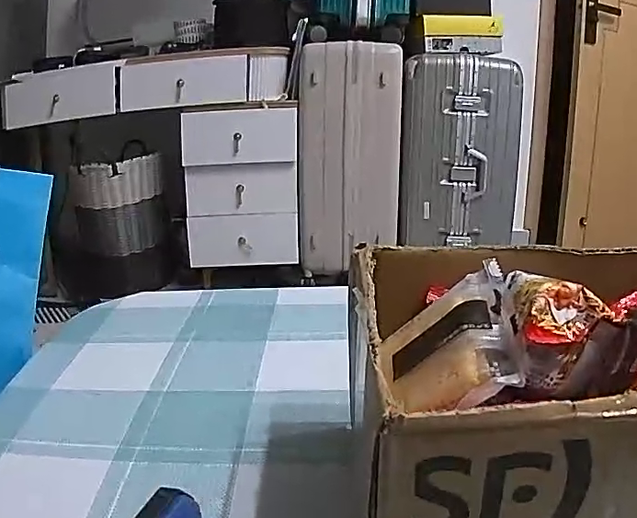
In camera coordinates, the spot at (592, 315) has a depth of 24.0 centimeters.
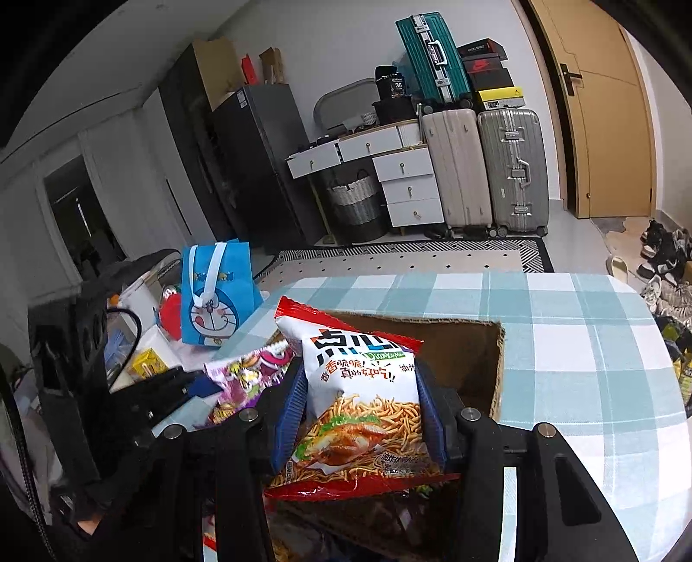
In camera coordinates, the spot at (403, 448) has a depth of 8.1 centimeters.
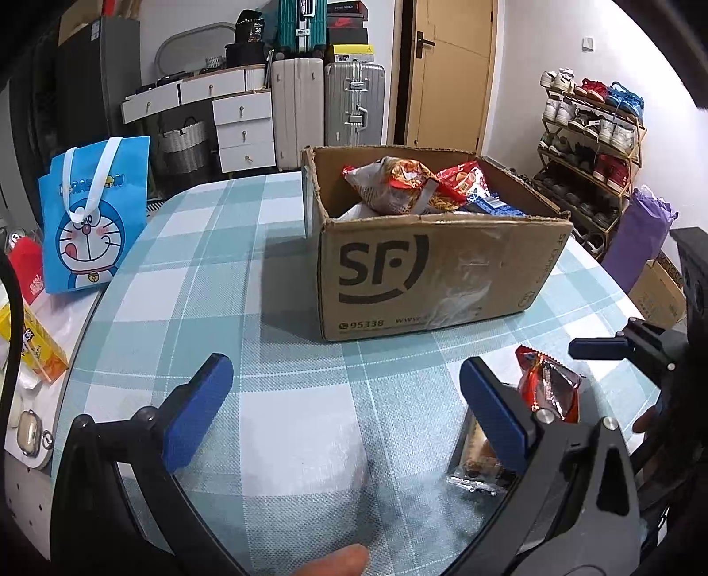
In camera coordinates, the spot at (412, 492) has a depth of 13.6 centimeters.
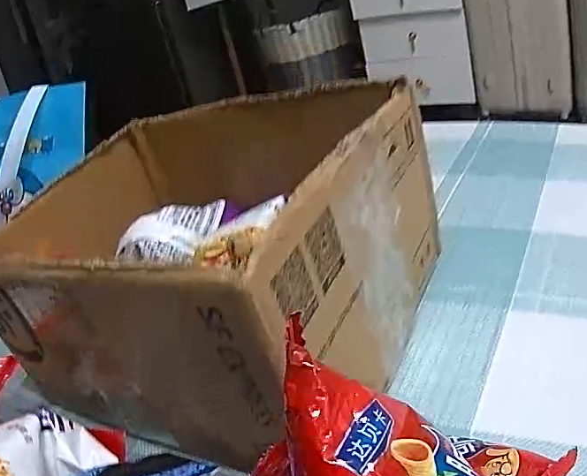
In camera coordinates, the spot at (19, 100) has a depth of 69.3 centimeters.
